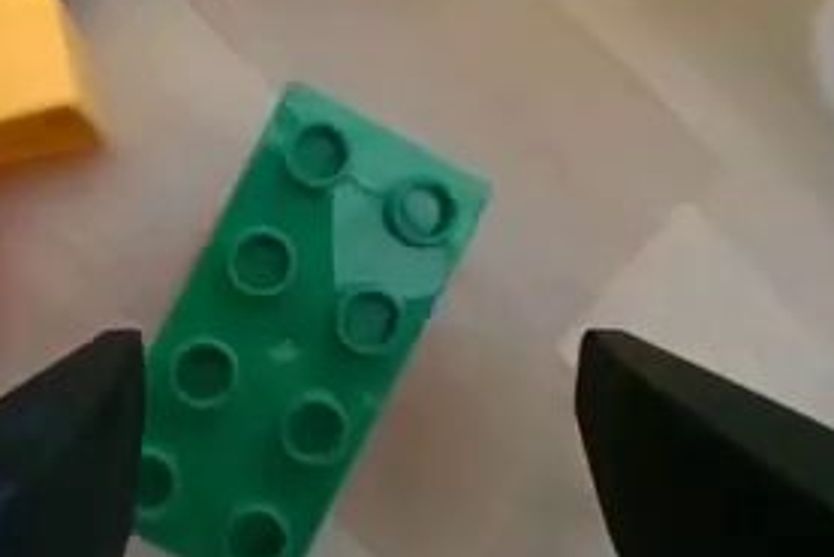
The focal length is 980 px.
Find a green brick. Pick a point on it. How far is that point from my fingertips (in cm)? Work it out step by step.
Where the fingertips would meet: at (380, 379), depth: about 10.9 cm
Green brick: at (308, 338), depth: about 13.2 cm
Ahead = object depth - fingertip depth = 13.2 - 10.9 = 2.3 cm
Right of the fingertips: about -0.7 cm
Down from the fingertips: about -0.2 cm
Distance = sqrt(ahead^2 + right^2 + down^2) = sqrt(2.3^2 + (-0.7)^2 + (-0.2)^2) = 2.4 cm
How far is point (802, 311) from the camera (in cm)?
17.5
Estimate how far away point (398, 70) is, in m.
0.178
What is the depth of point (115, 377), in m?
0.087
